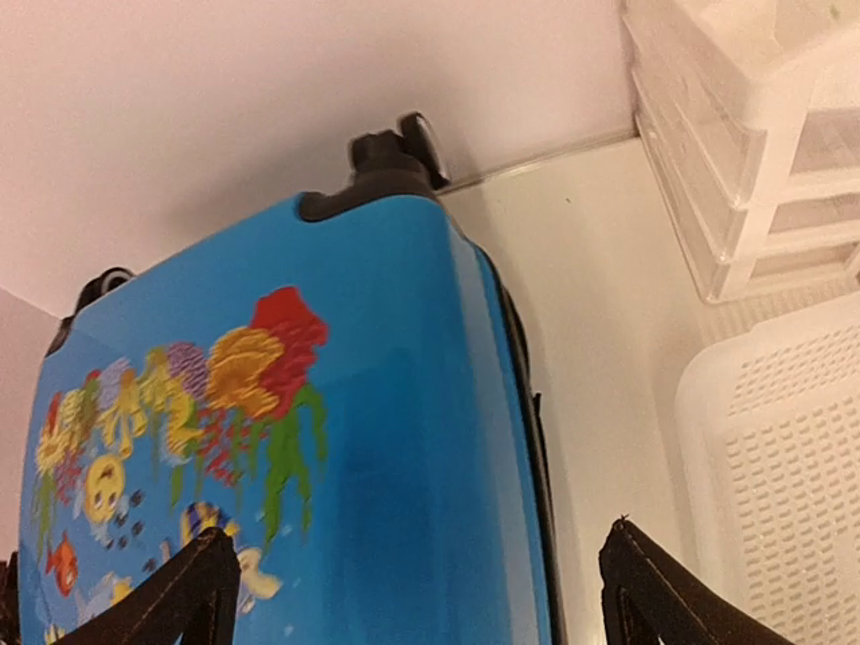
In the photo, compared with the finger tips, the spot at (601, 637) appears lower.
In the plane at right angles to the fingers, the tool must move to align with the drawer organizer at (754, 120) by 0.159 meters right and 0.101 meters up.
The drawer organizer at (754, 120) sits 0.164 meters from the camera.
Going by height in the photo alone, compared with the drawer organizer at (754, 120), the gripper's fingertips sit lower.
